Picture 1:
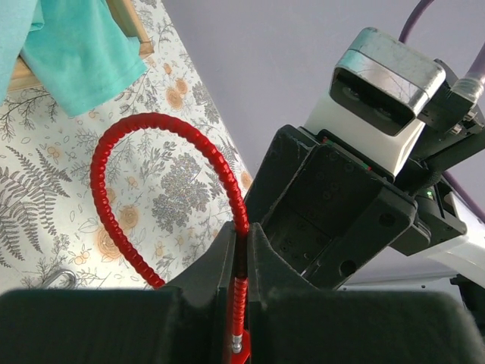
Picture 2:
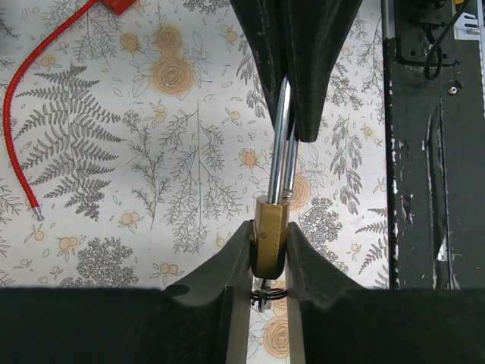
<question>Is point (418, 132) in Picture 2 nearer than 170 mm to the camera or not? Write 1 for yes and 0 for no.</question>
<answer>0</answer>
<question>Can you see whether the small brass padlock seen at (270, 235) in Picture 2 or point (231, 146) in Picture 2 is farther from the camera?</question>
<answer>point (231, 146) in Picture 2</answer>
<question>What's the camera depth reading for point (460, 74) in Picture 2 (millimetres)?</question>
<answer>about 360 mm</answer>
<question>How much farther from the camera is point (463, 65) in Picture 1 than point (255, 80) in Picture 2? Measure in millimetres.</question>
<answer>202 mm</answer>
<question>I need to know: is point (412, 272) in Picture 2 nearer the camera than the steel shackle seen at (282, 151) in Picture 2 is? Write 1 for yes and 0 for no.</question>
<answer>0</answer>
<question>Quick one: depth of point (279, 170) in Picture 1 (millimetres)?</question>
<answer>about 179 mm</answer>
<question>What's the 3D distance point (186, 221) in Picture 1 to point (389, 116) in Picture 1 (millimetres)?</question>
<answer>about 411 mm</answer>
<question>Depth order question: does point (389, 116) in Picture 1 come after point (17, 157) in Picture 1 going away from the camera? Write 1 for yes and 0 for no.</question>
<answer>0</answer>
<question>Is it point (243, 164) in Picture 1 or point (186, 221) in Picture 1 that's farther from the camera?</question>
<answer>point (243, 164) in Picture 1</answer>
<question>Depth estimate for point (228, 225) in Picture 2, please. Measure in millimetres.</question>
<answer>about 331 mm</answer>
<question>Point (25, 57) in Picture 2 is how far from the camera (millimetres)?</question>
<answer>about 345 mm</answer>
